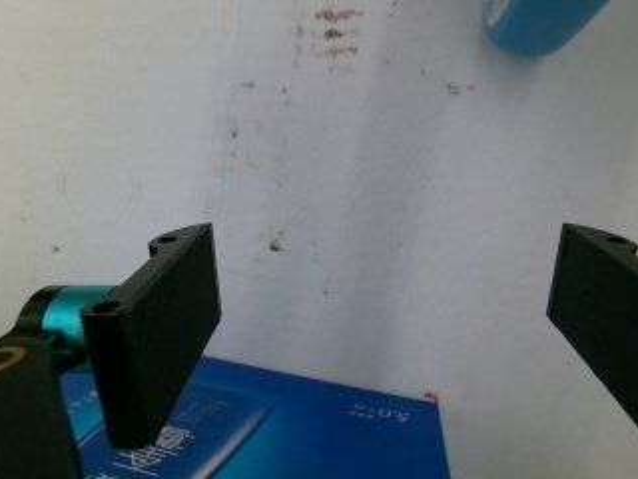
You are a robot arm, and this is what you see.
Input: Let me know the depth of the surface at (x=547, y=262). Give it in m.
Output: 0.247 m
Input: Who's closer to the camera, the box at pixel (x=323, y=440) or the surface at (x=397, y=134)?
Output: the box at pixel (x=323, y=440)
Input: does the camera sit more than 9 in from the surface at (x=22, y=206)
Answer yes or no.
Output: yes
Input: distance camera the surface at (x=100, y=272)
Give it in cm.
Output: 30.1 cm
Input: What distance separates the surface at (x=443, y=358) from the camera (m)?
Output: 0.261 m
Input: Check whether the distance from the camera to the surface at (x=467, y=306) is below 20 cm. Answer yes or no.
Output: no
